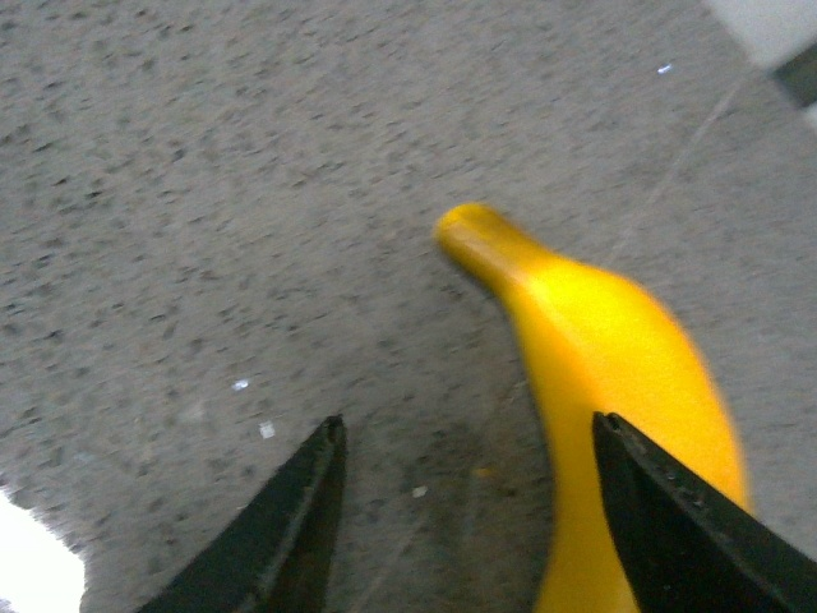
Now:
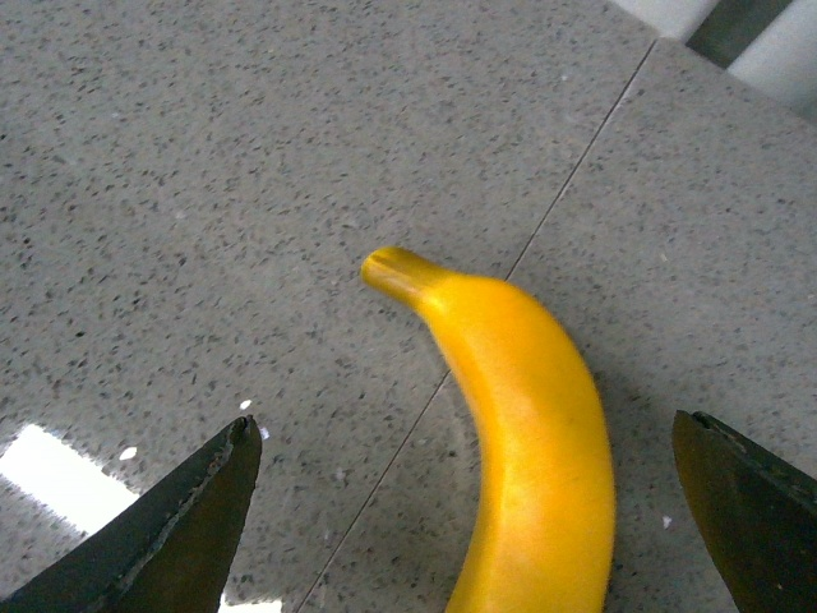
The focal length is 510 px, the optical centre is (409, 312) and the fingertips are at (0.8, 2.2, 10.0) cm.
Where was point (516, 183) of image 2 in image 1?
[608, 172]
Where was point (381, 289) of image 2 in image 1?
[453, 258]
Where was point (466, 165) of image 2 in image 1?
[557, 135]
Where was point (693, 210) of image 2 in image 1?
[771, 250]
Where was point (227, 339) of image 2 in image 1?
[231, 281]
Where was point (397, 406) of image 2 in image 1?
[453, 419]
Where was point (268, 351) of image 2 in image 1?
[288, 312]
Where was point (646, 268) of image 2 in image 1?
[726, 303]
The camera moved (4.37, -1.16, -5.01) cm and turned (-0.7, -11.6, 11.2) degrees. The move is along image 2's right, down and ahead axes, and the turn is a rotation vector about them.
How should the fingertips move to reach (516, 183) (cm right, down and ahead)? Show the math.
Same point in image 1: (608, 172)
Lens distortion: small
Without the rotation = (608, 172) rotated by (0.7, 11.6, -11.2) degrees = (703, 100)
Parallax in x = 703 − 516 = 187 px
Pixels from centre = 703 − 409 = 294 px
Depth = (focal length × move right − pixels from centre × move ahead) / parallax = (510 × 4.37 − 294 × (-5.01)) / 187 = (2228.7 − (-1472.94)) / 187 = 3701.64 / 187 = 19.8 cm
Right of the camera = (x − centre x) × depth / focal length = (516 − 409) × 19.8 / 510 = 4.2 cm
Down from the camera = (y − centre y) × depth / focal length = (183 − 312) × 19.8 / 510 = -5.0 cm
Offset = (right, down, depth) − fingertips = (4.2, -5.0, 19.8) − (0.8, 2.2, 10.0) = (3.4, -7.2, 9.8) cm
Would the fingertips close on that exact spot? no
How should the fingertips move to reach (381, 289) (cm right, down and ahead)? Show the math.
Same point in image 1: (453, 258)
Lens distortion: small
Without the rotation = (453, 258) rotated by (0.7, 11.6, -11.2) degrees = (547, 231)
Parallax in x = 547 − 381 = 166 px
Pixels from centre = 547 − 409 = 138 px
Depth = (focal length × move right − pixels from centre × move ahead) / parallax = (510 × 4.37 − 138 × (-5.01)) / 166 = (2228.7 − (-691.38)) / 166 = 2920.08 / 166 = 17.6 cm
Right of the camera = (x − centre x) × depth / focal length = (381 − 409) × 17.6 / 510 = -1.0 cm
Down from the camera = (y − centre y) × depth / focal length = (289 − 312) × 17.6 / 510 = -0.8 cm
Offset = (right, down, depth) − fingertips = (-1.0, -0.8, 17.6) − (0.8, 2.2, 10.0) = (-1.8, -3.0, 7.6) cm
Would the fingertips close on that exact spot? no
